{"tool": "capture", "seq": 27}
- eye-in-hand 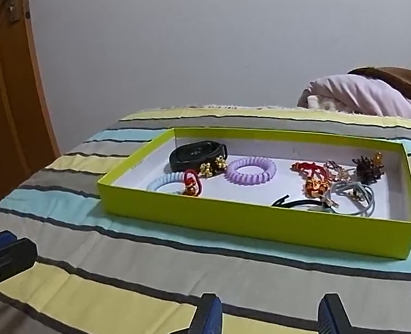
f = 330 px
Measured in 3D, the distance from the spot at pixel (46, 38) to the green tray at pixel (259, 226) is 140 cm.
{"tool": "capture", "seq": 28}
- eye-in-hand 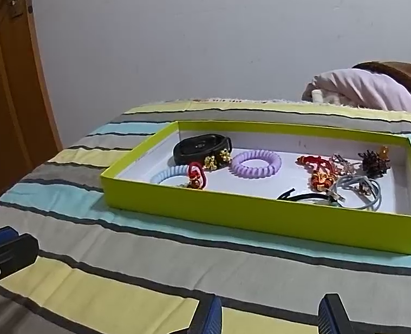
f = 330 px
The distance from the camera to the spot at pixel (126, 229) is 28 cm.
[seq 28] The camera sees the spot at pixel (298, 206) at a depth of 22 cm.
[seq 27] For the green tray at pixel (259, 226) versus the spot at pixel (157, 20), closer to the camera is the green tray at pixel (259, 226).
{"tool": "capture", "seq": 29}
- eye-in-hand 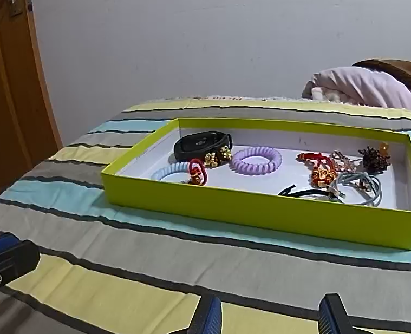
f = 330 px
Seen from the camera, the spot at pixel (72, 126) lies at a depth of 145 cm.
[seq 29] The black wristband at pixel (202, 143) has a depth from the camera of 40 cm.
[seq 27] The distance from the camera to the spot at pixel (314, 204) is 27 cm.
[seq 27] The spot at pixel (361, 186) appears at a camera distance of 27 cm.
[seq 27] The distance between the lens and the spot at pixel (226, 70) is 141 cm.
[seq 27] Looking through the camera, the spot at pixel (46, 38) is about 126 cm away.
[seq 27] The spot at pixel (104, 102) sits 141 cm from the camera.
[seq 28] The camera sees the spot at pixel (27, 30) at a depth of 92 cm.
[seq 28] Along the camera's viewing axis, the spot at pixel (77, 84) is 137 cm out.
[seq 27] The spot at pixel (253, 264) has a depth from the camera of 23 cm.
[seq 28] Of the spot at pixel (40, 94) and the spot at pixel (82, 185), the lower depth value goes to the spot at pixel (82, 185).
